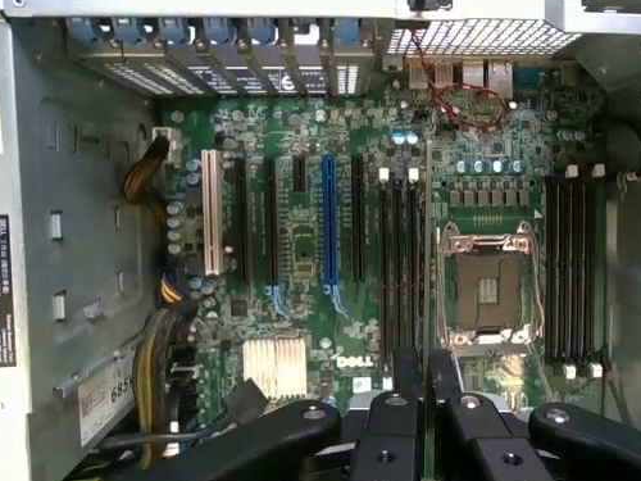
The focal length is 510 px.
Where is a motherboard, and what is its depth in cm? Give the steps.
Location: (345, 231)
Edges: (167, 250), (598, 237)
Size in pixels = sqrt((598 - 167)^2 + (250 - 237)^2) = 431 px
Actual size: about 31.5 cm
Depth = focal length * actual size / size in pixels = 510 * 31.5 / 431 = 37.3 cm
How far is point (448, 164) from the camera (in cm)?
36.8
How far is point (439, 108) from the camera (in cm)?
36.3
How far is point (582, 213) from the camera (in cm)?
37.6
